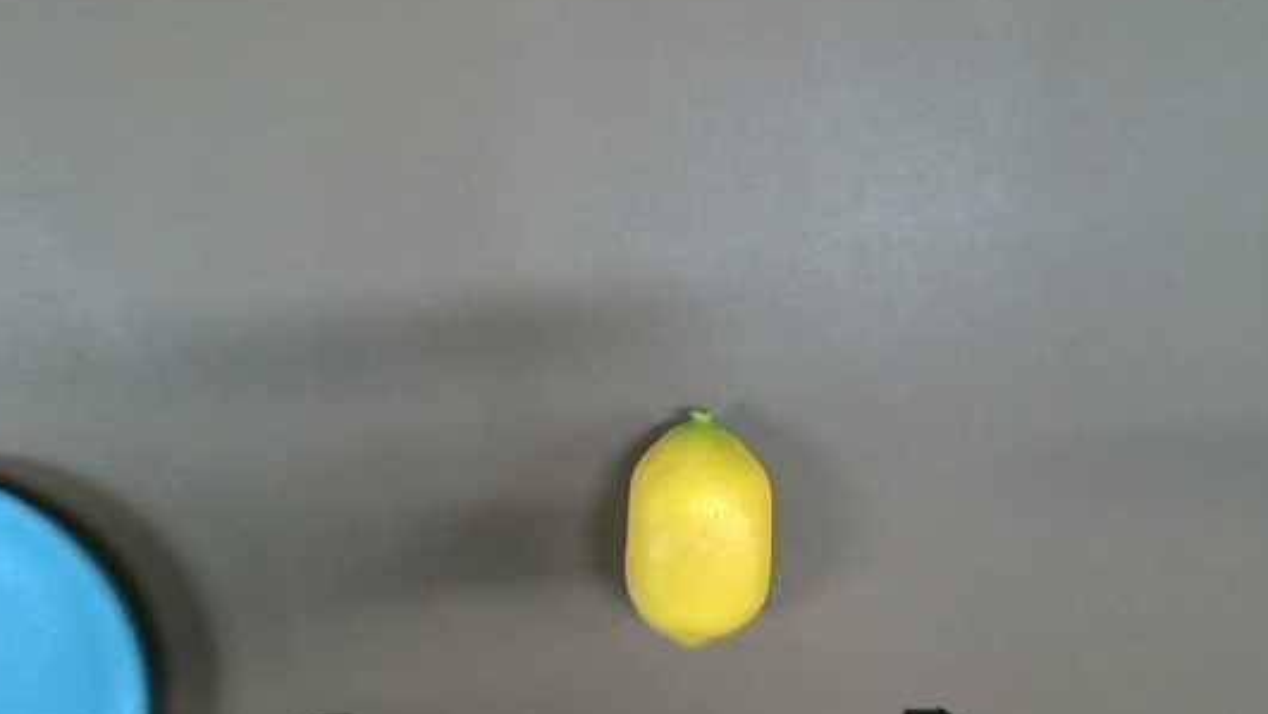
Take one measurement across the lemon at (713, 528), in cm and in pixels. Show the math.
Actual size ≈ 5.5 cm
Opposite edges: (626, 528), (770, 528)
Size in pixels = 770 − 626 = 144 px
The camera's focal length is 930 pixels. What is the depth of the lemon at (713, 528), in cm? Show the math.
Distance from the camera = focal length × actual size / size in pixels = 930 × 5.5 / 144 = 35.5 cm
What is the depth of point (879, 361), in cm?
39.6
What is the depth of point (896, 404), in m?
0.398
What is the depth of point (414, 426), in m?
0.399
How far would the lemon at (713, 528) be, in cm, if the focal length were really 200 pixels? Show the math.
Distance from the camera = focal length × actual size / size in pixels = 200 × 5.5 / 144 = 7.6 cm
